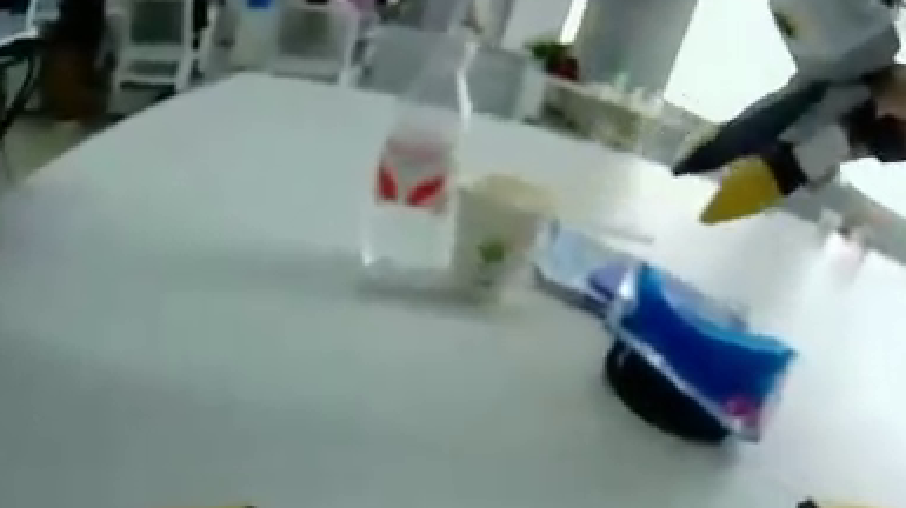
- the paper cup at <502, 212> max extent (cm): 9.1
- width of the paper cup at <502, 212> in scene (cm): 5.7
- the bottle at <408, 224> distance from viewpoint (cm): 32.5
